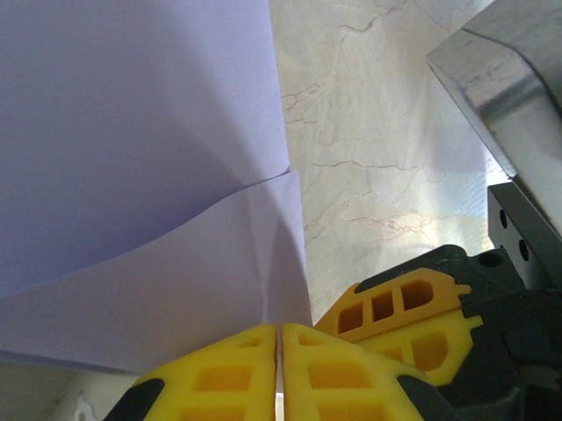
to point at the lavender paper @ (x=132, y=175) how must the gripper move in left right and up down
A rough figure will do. Roughly 0.03 m left and 0.05 m up.
